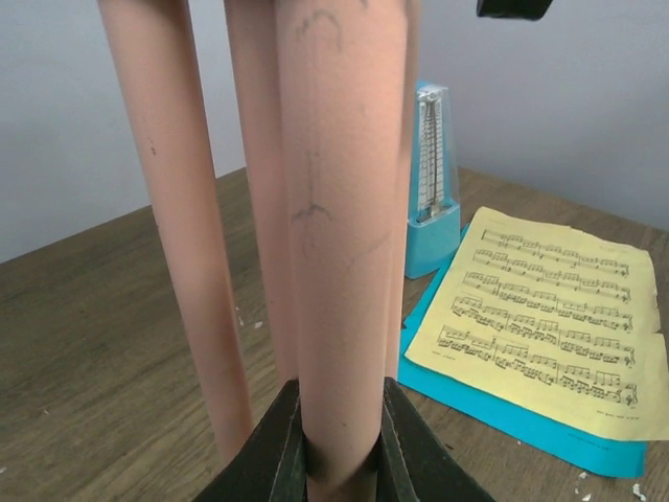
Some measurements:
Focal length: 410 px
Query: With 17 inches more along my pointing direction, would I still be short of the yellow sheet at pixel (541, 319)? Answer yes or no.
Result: no
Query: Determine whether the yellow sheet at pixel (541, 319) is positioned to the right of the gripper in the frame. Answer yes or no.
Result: yes
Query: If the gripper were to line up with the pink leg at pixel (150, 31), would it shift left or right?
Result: left
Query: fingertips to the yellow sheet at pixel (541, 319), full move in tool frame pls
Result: right: 8.1 inches / down: 6.4 inches / forward: 10.9 inches
